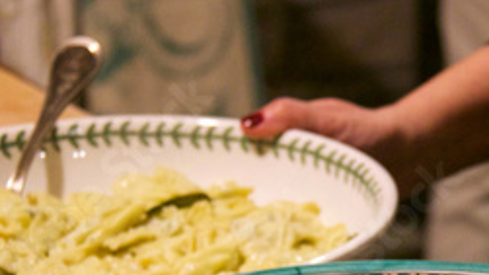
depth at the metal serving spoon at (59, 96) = 1.16 meters
